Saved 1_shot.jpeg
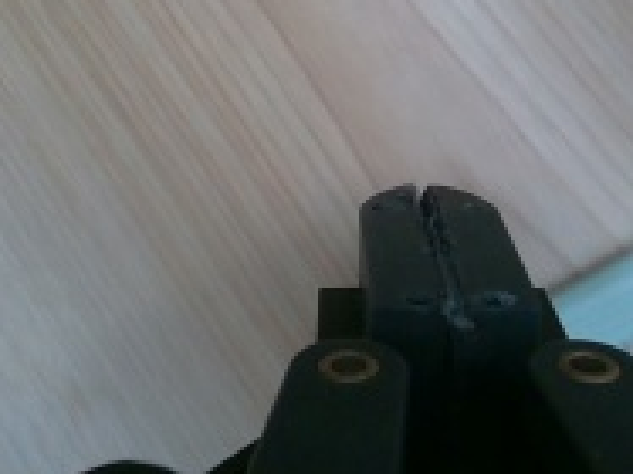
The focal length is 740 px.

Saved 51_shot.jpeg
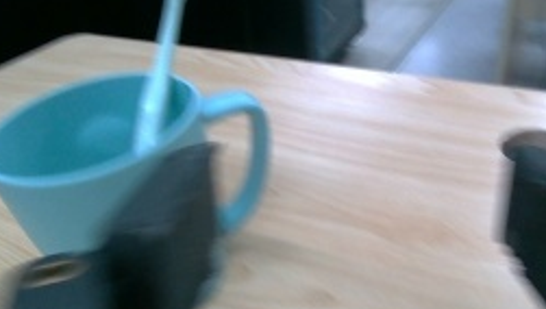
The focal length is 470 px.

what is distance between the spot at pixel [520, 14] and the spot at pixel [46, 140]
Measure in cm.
Around 140.0 cm.
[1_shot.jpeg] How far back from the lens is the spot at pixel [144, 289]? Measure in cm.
Around 16.0 cm.
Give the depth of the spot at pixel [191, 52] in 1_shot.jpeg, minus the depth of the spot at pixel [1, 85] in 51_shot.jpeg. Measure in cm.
-35.8 cm.
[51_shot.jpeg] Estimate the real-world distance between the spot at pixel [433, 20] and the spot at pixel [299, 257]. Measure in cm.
Around 227.0 cm.
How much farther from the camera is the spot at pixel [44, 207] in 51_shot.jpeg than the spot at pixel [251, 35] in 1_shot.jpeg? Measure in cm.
3.0 cm.
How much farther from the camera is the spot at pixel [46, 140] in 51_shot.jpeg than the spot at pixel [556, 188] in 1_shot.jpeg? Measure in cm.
8.5 cm.
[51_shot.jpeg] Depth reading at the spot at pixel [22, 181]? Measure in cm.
Around 17.7 cm.
